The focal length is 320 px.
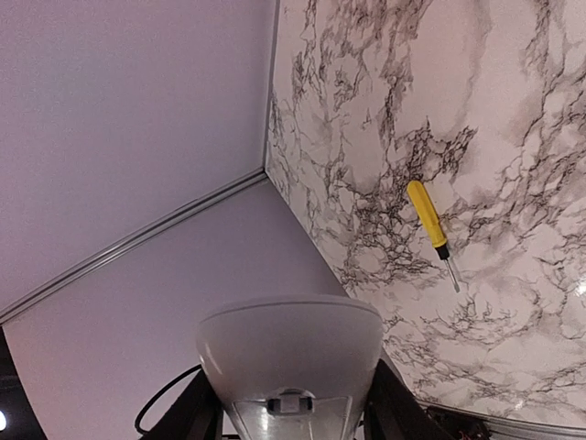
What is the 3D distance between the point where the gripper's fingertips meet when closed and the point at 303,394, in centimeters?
3.1

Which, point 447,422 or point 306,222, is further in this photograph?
point 306,222

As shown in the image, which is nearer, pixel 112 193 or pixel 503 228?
pixel 503 228

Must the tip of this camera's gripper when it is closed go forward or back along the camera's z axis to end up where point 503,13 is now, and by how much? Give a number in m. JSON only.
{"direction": "forward", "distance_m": 0.063}

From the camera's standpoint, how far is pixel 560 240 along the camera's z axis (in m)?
0.198

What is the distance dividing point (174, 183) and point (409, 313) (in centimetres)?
58.1

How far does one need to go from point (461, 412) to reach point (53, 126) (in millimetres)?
869

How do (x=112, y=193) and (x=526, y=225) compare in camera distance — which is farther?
(x=112, y=193)

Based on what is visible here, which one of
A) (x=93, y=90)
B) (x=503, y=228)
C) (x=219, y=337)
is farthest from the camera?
(x=93, y=90)

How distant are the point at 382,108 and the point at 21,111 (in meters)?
0.483

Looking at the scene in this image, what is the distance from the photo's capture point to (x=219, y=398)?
0.073 metres

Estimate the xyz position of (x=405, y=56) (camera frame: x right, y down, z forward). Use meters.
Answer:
(0.116, -0.157, 0.266)

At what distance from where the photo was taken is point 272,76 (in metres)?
0.530

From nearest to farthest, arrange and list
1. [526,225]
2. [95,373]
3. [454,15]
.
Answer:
[454,15]
[526,225]
[95,373]

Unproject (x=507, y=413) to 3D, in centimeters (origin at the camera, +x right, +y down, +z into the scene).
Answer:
(34.2, 30.2, 33.6)

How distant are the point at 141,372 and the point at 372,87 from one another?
31.05 inches

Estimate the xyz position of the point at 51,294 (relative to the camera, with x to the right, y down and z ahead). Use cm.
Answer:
(-67.8, 22.4, 72.2)

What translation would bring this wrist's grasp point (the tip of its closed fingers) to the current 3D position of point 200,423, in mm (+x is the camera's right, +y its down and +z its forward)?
(-25, 3, -24)

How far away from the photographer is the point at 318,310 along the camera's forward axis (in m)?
0.072

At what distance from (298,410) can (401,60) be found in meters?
0.309

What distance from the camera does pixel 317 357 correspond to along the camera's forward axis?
6.7 centimetres

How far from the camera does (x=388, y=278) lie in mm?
512

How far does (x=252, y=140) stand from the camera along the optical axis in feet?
2.449

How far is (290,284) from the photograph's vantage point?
79.4 cm

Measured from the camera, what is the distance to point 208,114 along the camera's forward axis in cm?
57.8

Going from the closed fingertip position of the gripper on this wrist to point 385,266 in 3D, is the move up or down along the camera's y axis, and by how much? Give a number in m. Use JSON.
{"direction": "down", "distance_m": 0.031}

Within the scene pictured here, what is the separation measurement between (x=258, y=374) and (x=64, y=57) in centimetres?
44.1
